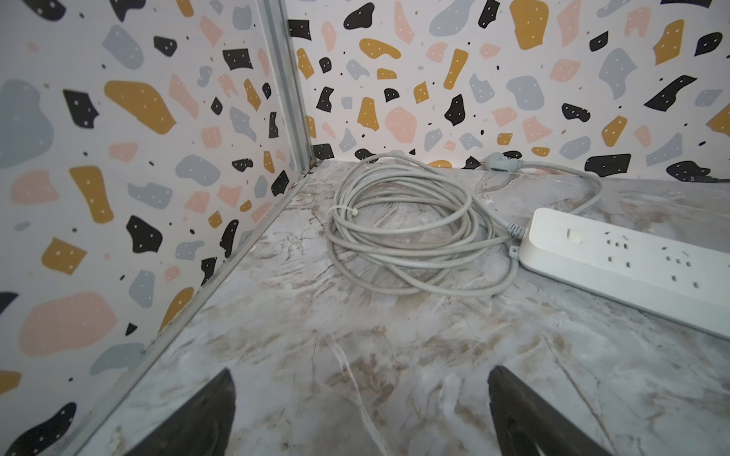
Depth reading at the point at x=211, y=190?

Maybe 36.4 cm.

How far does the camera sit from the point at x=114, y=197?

25.5 cm.

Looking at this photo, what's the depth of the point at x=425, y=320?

Looks like 23.3 cm.

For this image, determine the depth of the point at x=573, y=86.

Approximately 35.4 cm.

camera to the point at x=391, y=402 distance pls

The camera is 18.9 cm from the point at x=391, y=402.

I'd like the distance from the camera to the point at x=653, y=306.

Close to 21.9 cm.

